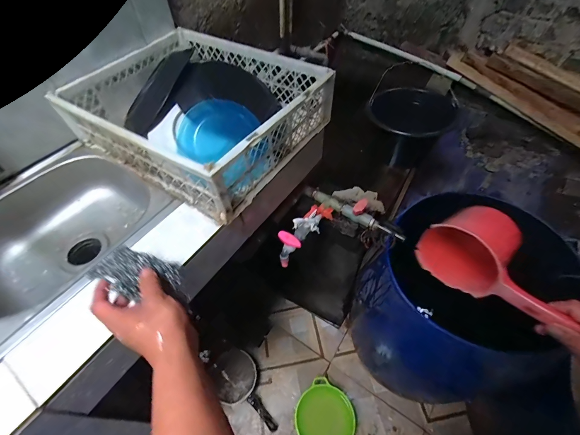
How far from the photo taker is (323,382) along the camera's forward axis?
1.101 meters

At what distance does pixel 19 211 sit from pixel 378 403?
131.3 centimetres

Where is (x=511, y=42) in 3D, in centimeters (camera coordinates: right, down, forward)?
(102.9, -81.2, 131.2)

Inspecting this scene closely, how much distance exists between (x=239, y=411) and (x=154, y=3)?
1.354 m

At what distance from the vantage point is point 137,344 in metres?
0.315

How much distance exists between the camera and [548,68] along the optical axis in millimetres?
1248

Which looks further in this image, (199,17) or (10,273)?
(199,17)

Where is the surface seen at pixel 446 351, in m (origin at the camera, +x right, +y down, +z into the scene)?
(0.339, 0.291, 0.611)

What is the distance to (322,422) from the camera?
1.015 meters

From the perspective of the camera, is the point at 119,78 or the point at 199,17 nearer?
the point at 119,78

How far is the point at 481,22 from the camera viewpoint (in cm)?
129.9

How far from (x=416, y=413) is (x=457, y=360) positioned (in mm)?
663

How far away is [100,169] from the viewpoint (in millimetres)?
714

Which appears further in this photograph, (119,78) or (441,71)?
(441,71)

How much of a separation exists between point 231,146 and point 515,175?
160.8 cm

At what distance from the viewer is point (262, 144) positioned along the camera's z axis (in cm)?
54.6

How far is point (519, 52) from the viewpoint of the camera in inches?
50.24

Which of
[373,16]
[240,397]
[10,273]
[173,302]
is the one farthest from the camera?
[373,16]

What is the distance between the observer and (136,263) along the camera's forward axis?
388 millimetres

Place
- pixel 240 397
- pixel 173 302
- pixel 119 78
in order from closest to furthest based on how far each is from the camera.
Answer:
pixel 173 302 → pixel 119 78 → pixel 240 397

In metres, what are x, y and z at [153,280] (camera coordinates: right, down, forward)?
(-0.174, 0.080, 0.359)

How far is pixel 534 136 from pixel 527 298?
5.143 feet

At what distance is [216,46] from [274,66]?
19.4cm
